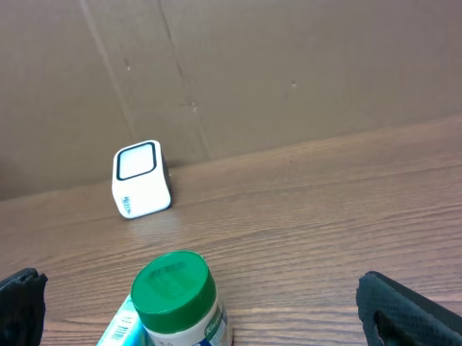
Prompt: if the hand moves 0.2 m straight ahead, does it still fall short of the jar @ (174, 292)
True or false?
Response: false

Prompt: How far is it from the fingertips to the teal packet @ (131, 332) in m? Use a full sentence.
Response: From the fingertips, the distance to the teal packet @ (131, 332) comes to 0.205 m.

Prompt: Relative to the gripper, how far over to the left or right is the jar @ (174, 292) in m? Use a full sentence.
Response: The arm's lateral step to align the jaws with the jar @ (174, 292) is 0.027 m to the left.

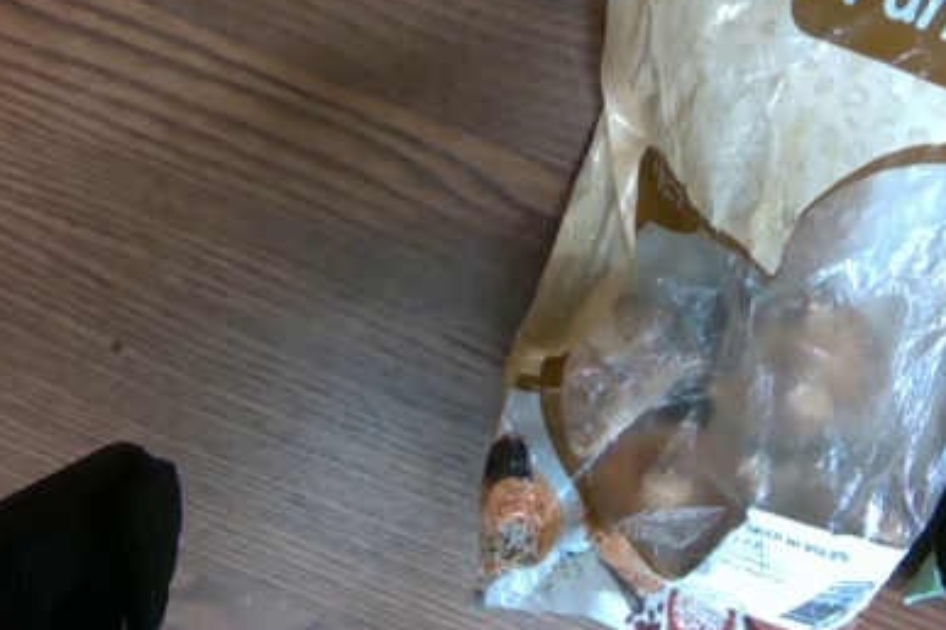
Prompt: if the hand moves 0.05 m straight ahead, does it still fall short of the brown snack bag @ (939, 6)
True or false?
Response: true

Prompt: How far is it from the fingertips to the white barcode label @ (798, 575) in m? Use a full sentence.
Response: From the fingertips, the distance to the white barcode label @ (798, 575) comes to 0.123 m.

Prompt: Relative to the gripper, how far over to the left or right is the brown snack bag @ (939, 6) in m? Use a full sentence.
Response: The arm's lateral step to align the jaws with the brown snack bag @ (939, 6) is 0.081 m to the right.

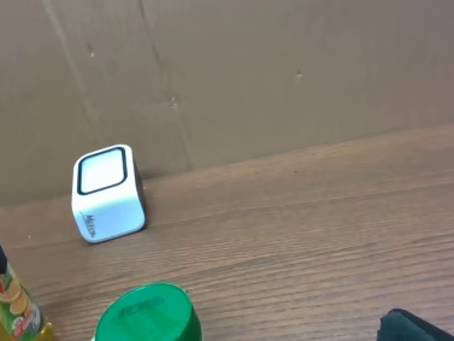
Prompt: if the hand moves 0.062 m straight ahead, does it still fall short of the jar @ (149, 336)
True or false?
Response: true

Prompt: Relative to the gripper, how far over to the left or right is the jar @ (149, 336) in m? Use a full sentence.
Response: The arm's lateral step to align the jaws with the jar @ (149, 336) is 0.027 m to the left.

